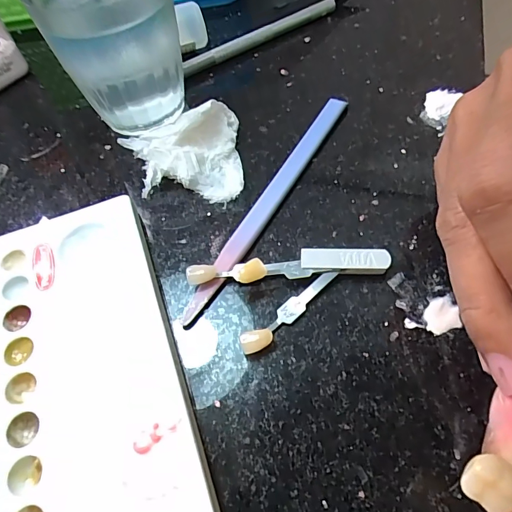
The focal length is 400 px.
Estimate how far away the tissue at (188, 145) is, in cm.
18.7
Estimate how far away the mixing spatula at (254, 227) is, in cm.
17.9
